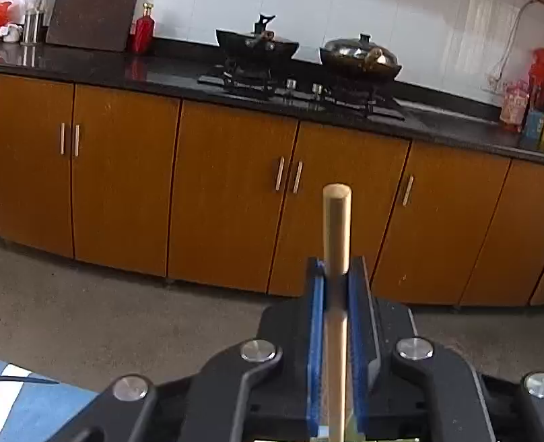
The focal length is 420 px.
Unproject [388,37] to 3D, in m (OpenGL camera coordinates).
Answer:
(0.514, 0.824, -1.678)

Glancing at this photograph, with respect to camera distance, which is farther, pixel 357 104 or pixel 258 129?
pixel 357 104

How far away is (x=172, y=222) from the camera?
143.3 centimetres

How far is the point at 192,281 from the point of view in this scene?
5.101 ft

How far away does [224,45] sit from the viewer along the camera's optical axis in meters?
1.39

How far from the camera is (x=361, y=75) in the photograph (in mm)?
1408

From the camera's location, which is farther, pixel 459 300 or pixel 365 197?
pixel 459 300

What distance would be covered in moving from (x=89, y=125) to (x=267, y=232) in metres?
0.72

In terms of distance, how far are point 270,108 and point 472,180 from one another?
76.8cm

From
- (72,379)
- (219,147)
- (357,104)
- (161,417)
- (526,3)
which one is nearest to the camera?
(161,417)

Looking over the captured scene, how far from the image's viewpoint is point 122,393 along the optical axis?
0.07 metres

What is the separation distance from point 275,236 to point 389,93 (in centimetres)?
88.8

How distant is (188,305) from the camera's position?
151.8cm

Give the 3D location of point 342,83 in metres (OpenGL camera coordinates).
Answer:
(0.260, 0.519, -1.484)

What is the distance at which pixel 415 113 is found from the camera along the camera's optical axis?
1574 mm

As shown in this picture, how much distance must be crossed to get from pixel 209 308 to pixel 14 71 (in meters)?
1.12

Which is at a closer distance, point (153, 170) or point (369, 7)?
point (153, 170)

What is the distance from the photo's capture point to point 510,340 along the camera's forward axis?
4.948 feet

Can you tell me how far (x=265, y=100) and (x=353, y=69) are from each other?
38.0 centimetres

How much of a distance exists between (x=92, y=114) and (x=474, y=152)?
1322mm

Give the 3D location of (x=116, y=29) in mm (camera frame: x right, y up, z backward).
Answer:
(-717, 809, -1602)

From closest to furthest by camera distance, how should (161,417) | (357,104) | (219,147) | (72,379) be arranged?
(161,417) < (72,379) < (219,147) < (357,104)

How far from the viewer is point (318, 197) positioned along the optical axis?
4.567 feet
